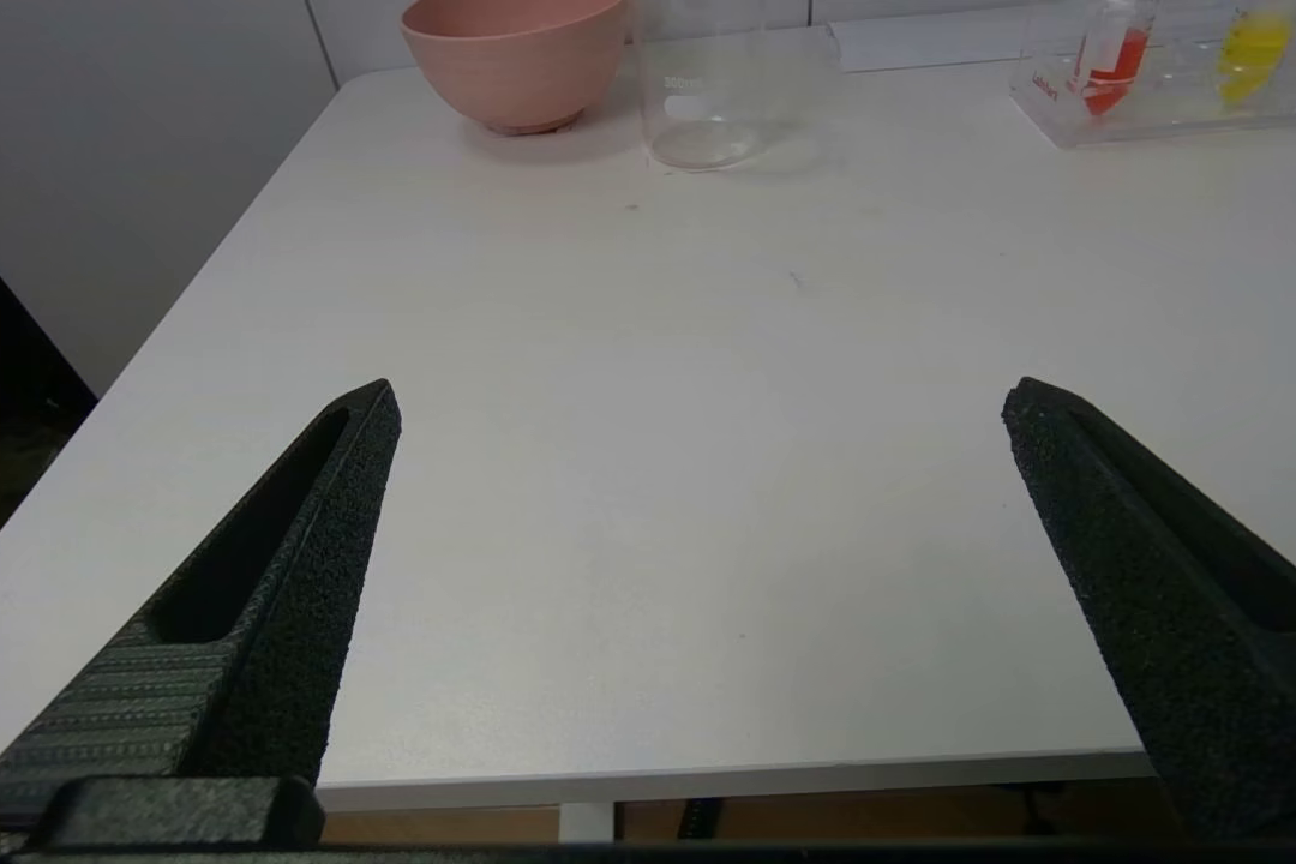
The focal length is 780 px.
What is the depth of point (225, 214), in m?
0.754
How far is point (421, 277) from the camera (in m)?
0.397
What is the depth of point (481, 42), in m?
0.445
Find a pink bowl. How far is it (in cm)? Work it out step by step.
Location: (517, 58)
Endpoints: (420, 67), (616, 67)
Size in the image = 616 - 420 = 196 px
Real size: about 12.2 cm
Distance = focal length * real size / size in the image = 780 * 12.2 / 196 = 48.6 cm
